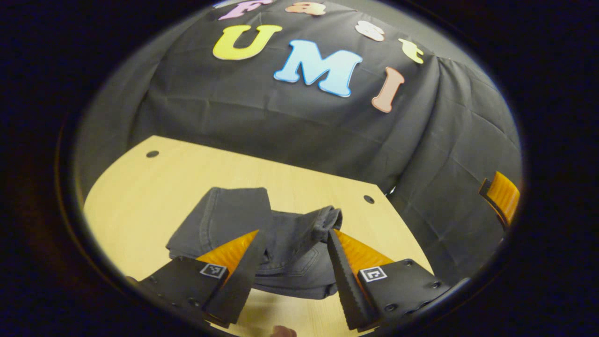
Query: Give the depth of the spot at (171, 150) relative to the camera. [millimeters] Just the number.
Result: 469
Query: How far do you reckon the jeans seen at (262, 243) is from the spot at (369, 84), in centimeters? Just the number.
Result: 83.5
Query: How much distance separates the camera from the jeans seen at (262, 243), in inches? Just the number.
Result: 4.7
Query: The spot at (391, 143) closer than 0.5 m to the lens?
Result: no
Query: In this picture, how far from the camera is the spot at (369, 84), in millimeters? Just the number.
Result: 576
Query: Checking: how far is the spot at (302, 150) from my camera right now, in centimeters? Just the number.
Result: 78.0
